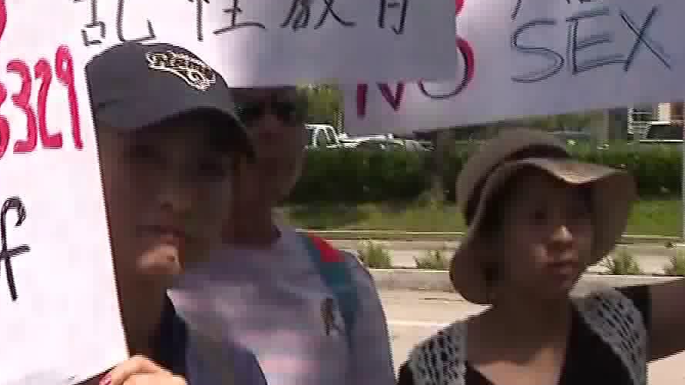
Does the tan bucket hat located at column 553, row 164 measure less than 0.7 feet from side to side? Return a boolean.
False

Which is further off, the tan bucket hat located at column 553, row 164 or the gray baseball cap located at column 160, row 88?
The tan bucket hat

